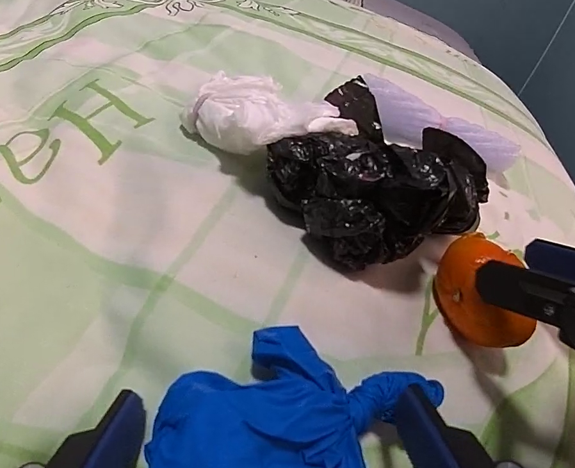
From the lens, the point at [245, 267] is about 16.2 centimeters away.
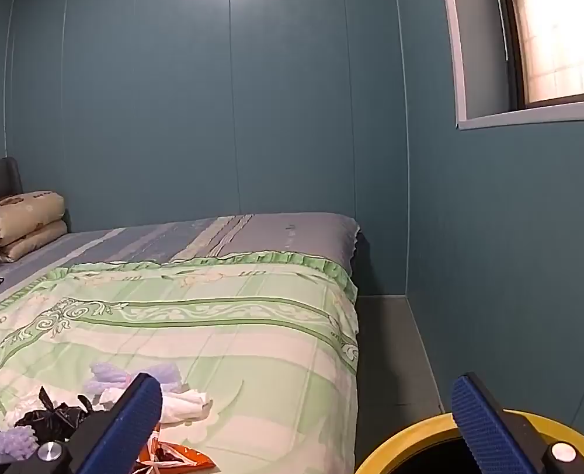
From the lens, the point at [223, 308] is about 65.3 centimeters away.
